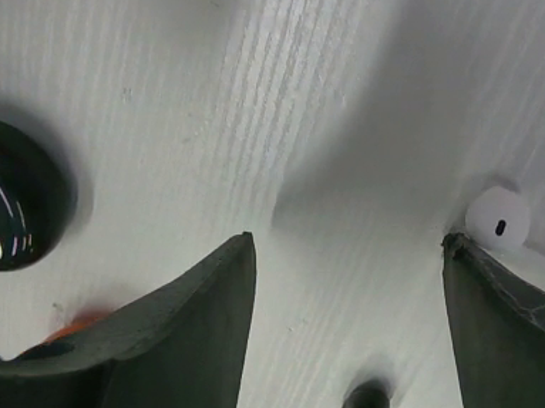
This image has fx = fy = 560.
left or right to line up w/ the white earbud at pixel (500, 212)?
right
